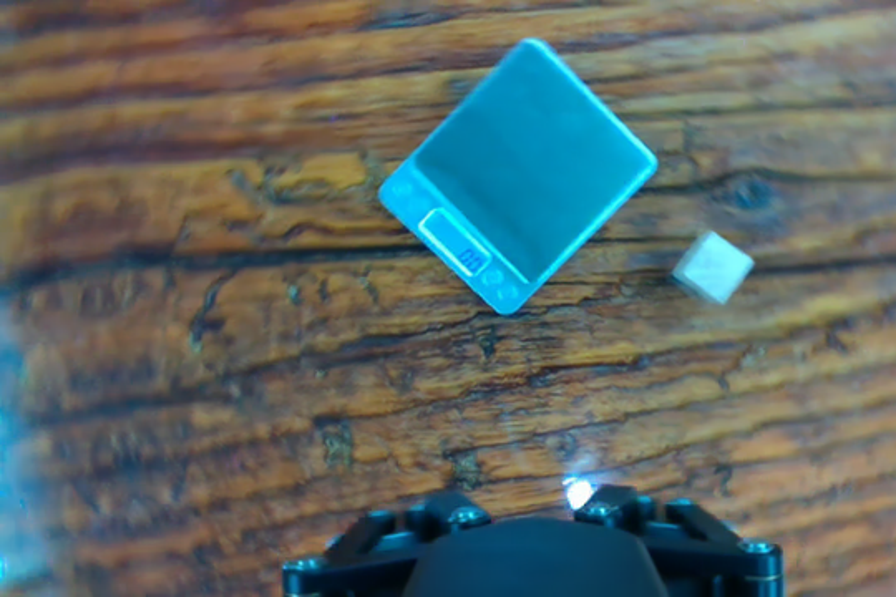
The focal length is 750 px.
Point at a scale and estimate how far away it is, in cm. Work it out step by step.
Pixel: (528, 166)
Edge pixels: (438, 256), (596, 98)
Size in pixels = √((596 − 438)² + (256 − 98)²) = 223 px
Real size ≈ 12.8 cm
Depth = focal length × real size / size in pixels = 750 × 12.8 / 223 = 43.0 cm
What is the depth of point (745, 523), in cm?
44.4
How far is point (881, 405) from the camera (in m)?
0.444
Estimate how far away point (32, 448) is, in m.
0.439
